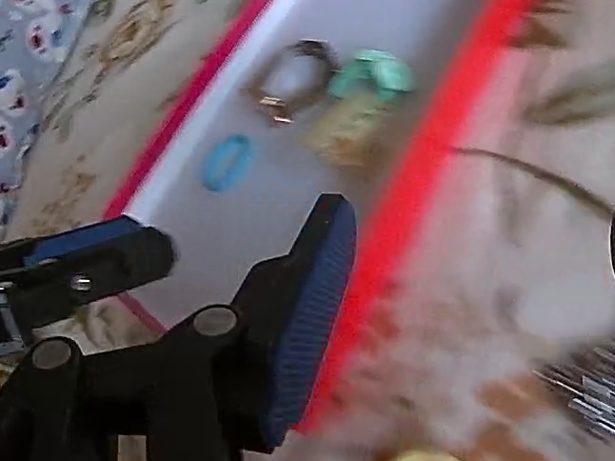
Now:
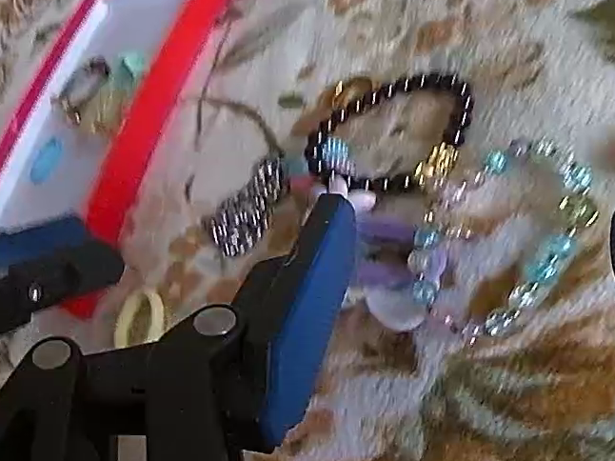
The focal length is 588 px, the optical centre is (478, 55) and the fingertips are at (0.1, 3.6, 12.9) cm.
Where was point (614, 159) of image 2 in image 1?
out of view
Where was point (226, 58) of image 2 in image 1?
[546, 107]
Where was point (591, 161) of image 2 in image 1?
out of view
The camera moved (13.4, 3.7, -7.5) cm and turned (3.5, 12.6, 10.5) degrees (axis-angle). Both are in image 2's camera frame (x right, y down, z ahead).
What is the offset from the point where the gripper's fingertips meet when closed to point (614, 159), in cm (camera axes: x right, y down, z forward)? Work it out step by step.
Same point in image 1: out of view, so can't triangulate
Depth ≈ 17.9 cm
Right of the camera ≈ 4.3 cm
Down from the camera ≈ 3.3 cm
Offset = (right, down, depth) − fingertips = (4.3, 3.3, 17.9) − (0.1, 3.6, 12.9) = (4.2, -0.3, 5.0) cm
Would closing now pinch that exact spot? no
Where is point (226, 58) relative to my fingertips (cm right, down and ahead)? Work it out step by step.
Same point in image 1: (546, 107)
Lens distortion: too large to triangulate
Depth ≈ 34.1 cm
Right of the camera ≈ -15.6 cm
Down from the camera ≈ 0.2 cm
Offset = (right, down, depth) − fingertips = (-15.6, 0.2, 34.1) − (0.1, 3.6, 12.9) = (-15.7, -3.4, 21.2) cm
Would closing now pinch that exact spot? no
